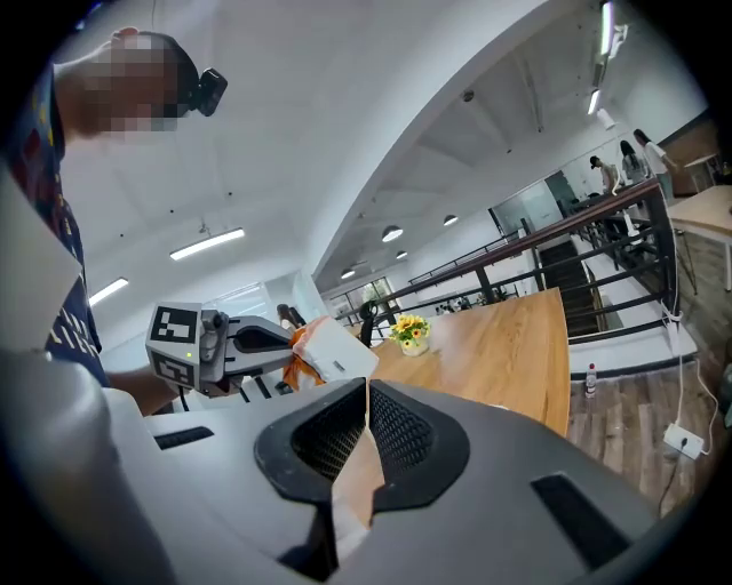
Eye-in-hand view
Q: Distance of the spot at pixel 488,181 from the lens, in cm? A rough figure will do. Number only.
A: 452
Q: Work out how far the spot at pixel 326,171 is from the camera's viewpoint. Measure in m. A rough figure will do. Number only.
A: 2.06
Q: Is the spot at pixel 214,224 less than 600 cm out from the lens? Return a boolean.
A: True
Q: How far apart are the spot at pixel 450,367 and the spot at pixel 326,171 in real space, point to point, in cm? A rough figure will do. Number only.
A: 259
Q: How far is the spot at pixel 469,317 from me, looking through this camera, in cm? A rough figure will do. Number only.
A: 83
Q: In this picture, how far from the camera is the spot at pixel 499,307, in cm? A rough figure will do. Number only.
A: 73
